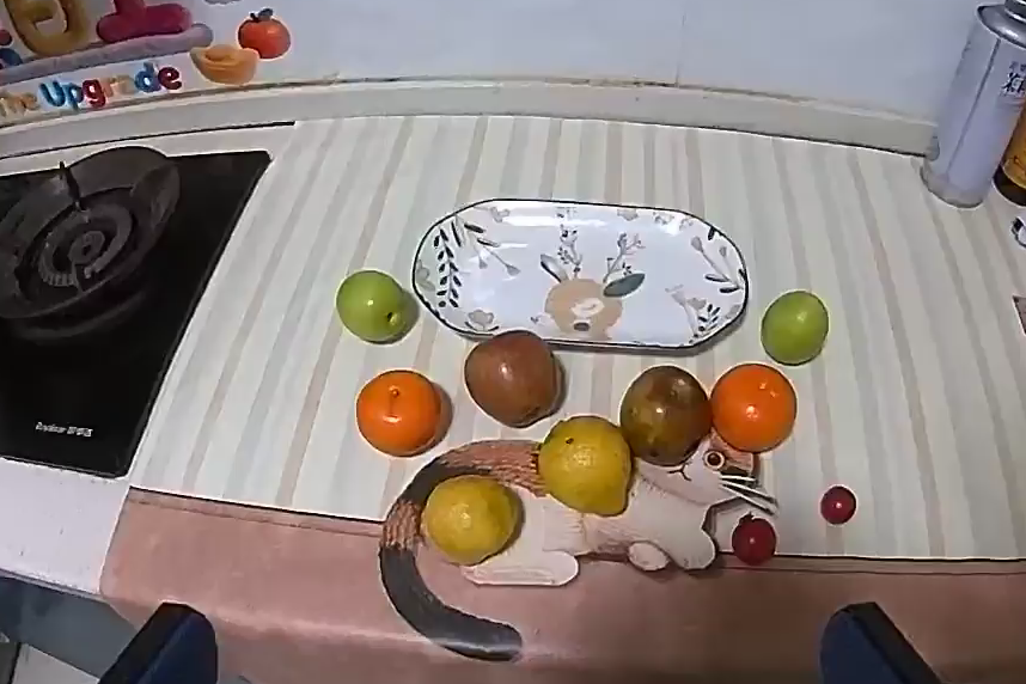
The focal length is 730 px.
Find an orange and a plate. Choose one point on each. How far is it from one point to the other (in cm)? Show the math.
Orange: pixel (753, 403), depth ≈ 50.5 cm
Plate: pixel (574, 274), depth ≈ 62.5 cm
Offset across the image ≈ 16.2 cm
Depth offset = 62.5 − 50.5 = 12.0 cm
Total distance = √(offset across the image² + depth offset²) = √(16.2² + 12.0²) = 20.2 cm
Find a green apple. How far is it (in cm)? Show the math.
Pixel: (376, 306)
Edges: (346, 279), (402, 335)
Size in the image = √((402 − 346)² + (335 − 279)²) = 79 px
Actual size ≈ 6.5 cm
Depth = focal length × actual size ÷ size in the image = 730 × 6.5 ÷ 79 = 60.1 cm
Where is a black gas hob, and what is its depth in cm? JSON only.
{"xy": [56, 386], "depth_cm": 59.1}
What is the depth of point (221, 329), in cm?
62.3
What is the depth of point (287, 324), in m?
0.621
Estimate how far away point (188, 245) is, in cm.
68.1
